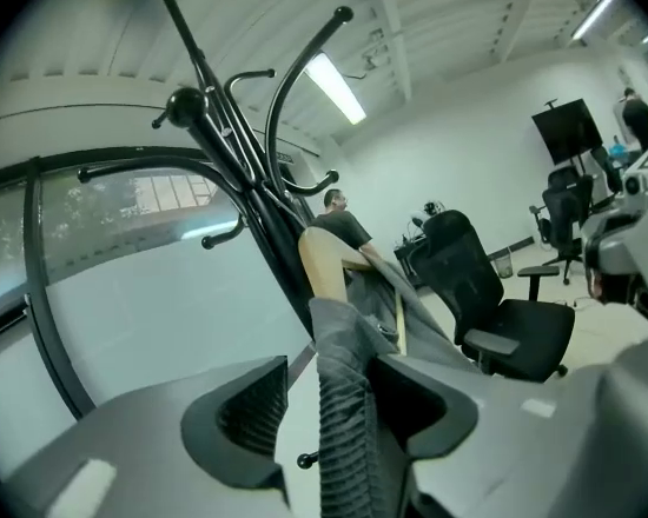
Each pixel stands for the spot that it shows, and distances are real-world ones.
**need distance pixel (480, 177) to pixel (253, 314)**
3.16 metres

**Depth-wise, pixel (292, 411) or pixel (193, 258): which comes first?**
pixel (292, 411)

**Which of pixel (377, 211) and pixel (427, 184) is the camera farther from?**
pixel (377, 211)

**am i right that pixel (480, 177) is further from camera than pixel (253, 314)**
yes

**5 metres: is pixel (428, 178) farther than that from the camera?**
no

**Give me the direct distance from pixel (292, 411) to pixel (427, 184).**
2.96 metres

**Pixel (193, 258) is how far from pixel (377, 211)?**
2.47 metres

